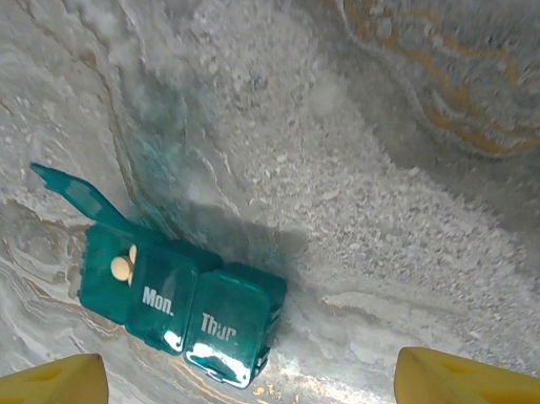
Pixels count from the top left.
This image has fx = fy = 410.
[request] How much more must the gripper move forward for its fingers to be level with the teal box at pixel (x=239, y=299)? Roughly is fine. Answer in a sentence.
[reply] The gripper's remaining advance to be level with the teal box at pixel (x=239, y=299) is 48 mm.
